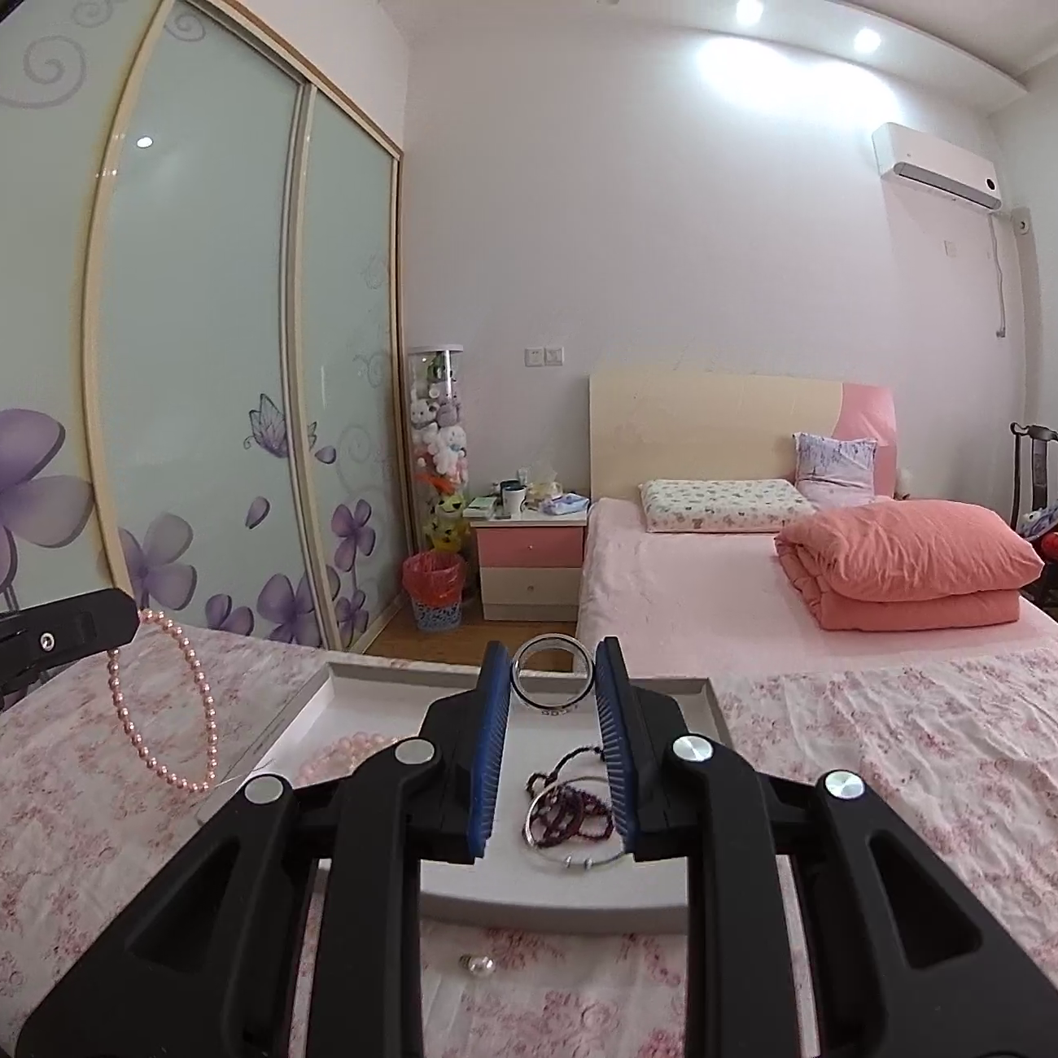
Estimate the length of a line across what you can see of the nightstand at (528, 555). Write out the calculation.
Real size: about 46.2 cm
Edges: (528, 620), (529, 511)
Size in the image = sqrt((529 - 528)^2 + (620 - 511)^2) = 109 px
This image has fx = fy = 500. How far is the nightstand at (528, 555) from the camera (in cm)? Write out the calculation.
Depth = focal length * real size / size in the image = 500 * 46.2 / 109 = 211.9 cm
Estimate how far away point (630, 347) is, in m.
2.11
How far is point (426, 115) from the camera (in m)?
1.86
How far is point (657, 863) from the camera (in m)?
0.24
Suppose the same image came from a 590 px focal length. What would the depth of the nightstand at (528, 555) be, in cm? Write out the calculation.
Depth = focal length * real size / size in the image = 590 * 46.2 / 109 = 250.1 cm
